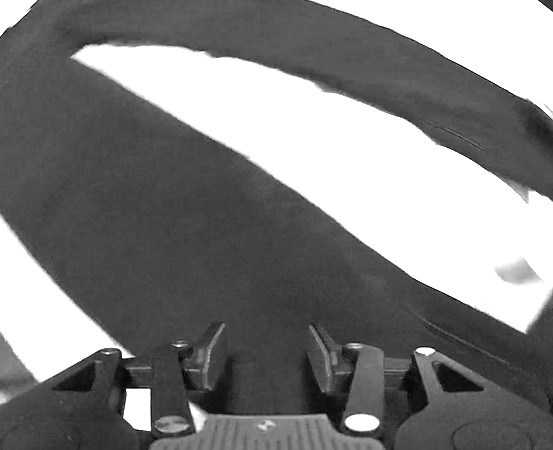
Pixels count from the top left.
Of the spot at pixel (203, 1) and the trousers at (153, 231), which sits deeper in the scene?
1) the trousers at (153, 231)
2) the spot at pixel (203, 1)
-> 2
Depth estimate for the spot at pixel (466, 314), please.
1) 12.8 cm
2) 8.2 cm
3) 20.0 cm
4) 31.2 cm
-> 3
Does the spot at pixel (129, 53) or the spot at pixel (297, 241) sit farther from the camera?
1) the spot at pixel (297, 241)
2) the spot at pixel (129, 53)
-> 2
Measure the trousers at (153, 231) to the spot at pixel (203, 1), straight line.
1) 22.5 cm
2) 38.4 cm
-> 2
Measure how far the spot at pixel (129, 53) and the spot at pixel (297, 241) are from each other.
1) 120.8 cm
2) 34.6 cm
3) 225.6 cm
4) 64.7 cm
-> 2
